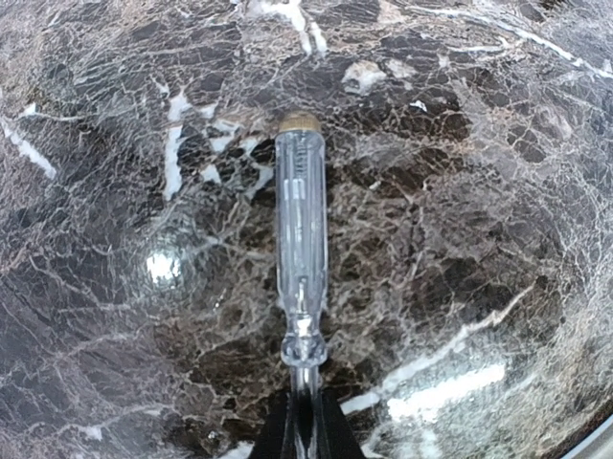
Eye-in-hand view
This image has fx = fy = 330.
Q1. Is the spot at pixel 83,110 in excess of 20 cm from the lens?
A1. nope

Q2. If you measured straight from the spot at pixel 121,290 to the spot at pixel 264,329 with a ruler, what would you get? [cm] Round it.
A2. Roughly 5 cm in a straight line.

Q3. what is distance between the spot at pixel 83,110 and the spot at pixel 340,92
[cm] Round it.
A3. Straight line: 10 cm.

